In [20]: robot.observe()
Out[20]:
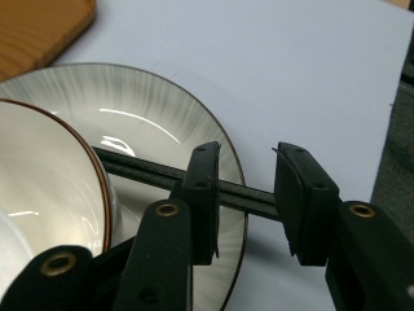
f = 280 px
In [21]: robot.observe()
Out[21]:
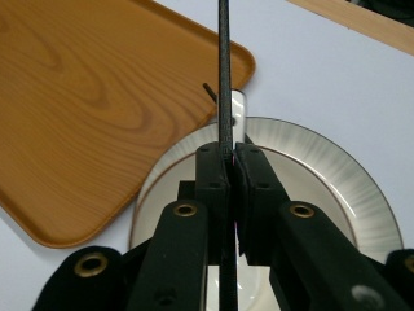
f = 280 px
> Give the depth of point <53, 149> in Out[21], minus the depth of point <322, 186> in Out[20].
0.171 metres.
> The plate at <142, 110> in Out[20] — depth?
0.180 metres.
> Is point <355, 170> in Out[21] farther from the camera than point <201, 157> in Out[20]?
Yes.
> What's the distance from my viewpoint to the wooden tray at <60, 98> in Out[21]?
0.274 metres.
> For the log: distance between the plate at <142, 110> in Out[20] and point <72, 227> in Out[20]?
0.078 metres.
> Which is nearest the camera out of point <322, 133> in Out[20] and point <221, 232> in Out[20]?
Point <221, 232> in Out[20].
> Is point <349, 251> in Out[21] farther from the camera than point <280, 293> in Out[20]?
No.
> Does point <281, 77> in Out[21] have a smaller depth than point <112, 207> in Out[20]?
No.
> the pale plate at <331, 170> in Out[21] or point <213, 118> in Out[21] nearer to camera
The pale plate at <331, 170> in Out[21].
